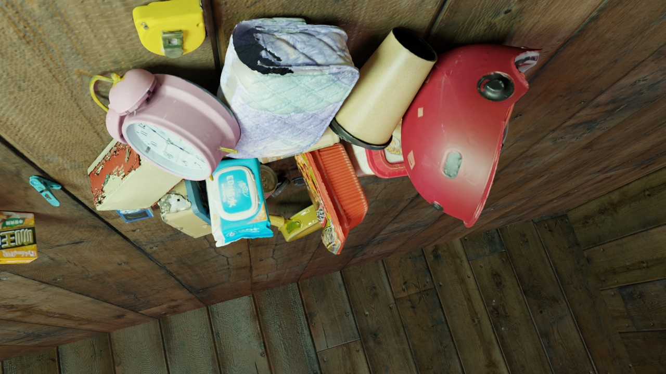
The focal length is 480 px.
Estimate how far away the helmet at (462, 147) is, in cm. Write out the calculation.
Opposite edges: (500, 45), (438, 209)
Real span ≈ 22.7 cm
Span in pixels = √((500 − 438)² + (209 − 45)²) = 175 px
Depth = focal length × real span ÷ span in pixels = 480 × 22.7 ÷ 175 = 62.3 cm
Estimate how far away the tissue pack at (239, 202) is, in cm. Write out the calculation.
Opposite edges: (228, 159), (242, 238)
Real span ≈ 12.6 cm
Span in pixels = √((242 − 228)² + (238 − 159)²) = 80 px
Depth = focal length × real span ÷ span in pixels = 480 × 12.6 ÷ 80 = 75.6 cm
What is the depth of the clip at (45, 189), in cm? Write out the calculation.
Opposite edges: (30, 176), (59, 205)
Real span ≈ 5.6 cm
Span in pixels = √((59 − 30)² + (205 − 176)²) = 41 px
Depth = focal length × real span ÷ span in pixels = 480 × 5.6 ÷ 41 = 65.6 cm
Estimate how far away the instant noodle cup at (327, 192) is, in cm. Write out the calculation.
Opposite edges: (305, 152), (339, 253)
Real span ≈ 17.1 cm
Span in pixels = √((339 − 305)² + (253 − 152)²) = 107 px
Depth = focal length × real span ÷ span in pixels = 480 × 17.1 ÷ 107 = 76.7 cm
